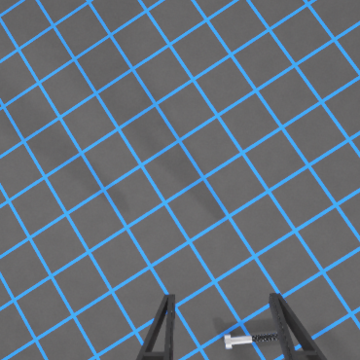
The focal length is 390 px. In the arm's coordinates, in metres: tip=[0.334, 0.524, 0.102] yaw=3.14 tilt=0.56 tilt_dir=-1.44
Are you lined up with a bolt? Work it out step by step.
Bolt: at (247, 339)
Spot straight below the gripper: (222, 290)
Offset right in the image ≈ 0.009 m
Offset up in the image ≈ -0.018 m
Image right, in the arm's axes = (cos(yaw), sin(yaw)) = (cos(3.14), sin(3.14)) = (-1.000, 0.002)
Image up, in the arm's axes = (-sin(yaw), cos(yaw)) = (-0.002, -1.000)
Move = offset right * image right + offset up * image up = 0.009 * (-1.000, 0.002) + (-0.018) * (-0.002, -1.000) = (-0.009, 0.018) m
New position = tip + move = (0.334, 0.524) + (-0.009, 0.018) = (0.325, 0.542) m
Length of the move = sqrt((-0.009)^2 + 0.018^2) = 0.02012 m
Lined up (within 0.02 m)? 0.02012 >= 0.02, so no
